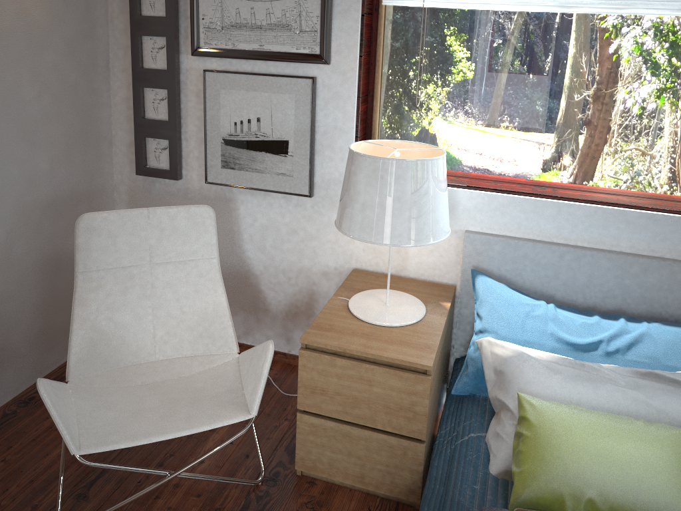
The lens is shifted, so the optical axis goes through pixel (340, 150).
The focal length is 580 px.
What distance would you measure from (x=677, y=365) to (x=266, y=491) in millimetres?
1378

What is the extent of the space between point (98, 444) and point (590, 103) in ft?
6.52

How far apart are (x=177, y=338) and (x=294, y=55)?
117 cm

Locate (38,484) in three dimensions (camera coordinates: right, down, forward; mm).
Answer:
(-982, 1087, 1890)

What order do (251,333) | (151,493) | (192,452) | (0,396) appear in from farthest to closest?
(251,333), (0,396), (192,452), (151,493)

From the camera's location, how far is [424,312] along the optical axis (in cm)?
206

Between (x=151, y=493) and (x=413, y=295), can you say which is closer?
(x=151, y=493)

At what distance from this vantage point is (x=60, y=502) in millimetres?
1746

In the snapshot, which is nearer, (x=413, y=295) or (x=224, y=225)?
(x=413, y=295)

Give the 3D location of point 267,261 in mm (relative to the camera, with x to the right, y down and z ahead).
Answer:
(-327, 497, 2582)

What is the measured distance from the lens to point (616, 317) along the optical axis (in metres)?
2.04

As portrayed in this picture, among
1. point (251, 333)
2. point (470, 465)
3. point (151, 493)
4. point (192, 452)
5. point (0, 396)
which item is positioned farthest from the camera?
point (251, 333)

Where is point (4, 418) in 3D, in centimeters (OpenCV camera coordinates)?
(-127, 101, 219)

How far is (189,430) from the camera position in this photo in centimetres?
170

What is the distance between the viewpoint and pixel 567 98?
7.26 ft

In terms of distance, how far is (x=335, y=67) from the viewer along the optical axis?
2326 millimetres

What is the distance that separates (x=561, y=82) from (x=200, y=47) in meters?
1.47

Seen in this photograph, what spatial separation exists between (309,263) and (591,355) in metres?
1.16

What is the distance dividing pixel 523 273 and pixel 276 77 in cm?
123

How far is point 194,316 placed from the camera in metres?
2.19

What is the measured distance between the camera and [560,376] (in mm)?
1725

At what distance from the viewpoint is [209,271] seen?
2.26m

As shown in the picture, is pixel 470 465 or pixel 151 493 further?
pixel 151 493
